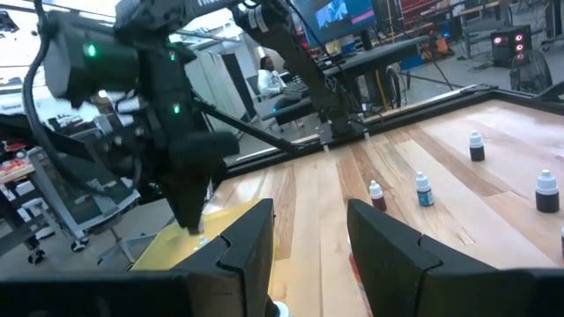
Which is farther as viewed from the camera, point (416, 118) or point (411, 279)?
point (416, 118)

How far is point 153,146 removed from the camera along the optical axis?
0.935ft

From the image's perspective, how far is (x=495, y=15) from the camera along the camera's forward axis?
141.29 inches

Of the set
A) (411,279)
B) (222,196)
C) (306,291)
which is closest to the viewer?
(411,279)

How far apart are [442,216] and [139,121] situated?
1.260 ft

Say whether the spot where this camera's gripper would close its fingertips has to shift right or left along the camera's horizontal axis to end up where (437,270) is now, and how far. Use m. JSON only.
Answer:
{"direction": "right", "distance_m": 0.020}

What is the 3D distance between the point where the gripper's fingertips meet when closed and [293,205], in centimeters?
42.8

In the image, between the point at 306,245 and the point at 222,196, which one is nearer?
the point at 306,245

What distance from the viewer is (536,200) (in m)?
0.33

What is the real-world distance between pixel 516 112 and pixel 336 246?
20.47 inches

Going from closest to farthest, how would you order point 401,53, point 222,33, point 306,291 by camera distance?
1. point 306,291
2. point 401,53
3. point 222,33

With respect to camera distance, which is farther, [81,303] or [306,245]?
[306,245]

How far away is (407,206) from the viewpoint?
1.383 feet

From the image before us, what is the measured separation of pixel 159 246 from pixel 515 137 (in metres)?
0.64

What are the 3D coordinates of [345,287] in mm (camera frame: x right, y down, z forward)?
(70, 143, 316)

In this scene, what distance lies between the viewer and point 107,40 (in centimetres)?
25.2

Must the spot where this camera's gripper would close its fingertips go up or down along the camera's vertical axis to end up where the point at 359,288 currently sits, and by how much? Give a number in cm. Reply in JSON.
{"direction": "down", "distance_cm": 12.2}

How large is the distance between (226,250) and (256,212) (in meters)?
0.03

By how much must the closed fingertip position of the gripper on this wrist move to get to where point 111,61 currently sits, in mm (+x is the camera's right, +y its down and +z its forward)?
(-164, -107, 144)

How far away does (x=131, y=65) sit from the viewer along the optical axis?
0.875ft

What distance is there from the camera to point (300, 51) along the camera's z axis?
0.57 m

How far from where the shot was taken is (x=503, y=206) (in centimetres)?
35.9

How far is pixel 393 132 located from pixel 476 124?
17.6 cm

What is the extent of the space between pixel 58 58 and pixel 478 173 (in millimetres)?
546

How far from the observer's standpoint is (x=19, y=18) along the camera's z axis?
2986 millimetres

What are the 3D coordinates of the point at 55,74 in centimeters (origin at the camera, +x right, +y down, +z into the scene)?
(-19.6, -7.4, 24.4)

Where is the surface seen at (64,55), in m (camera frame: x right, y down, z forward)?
(-0.179, -0.085, 0.232)
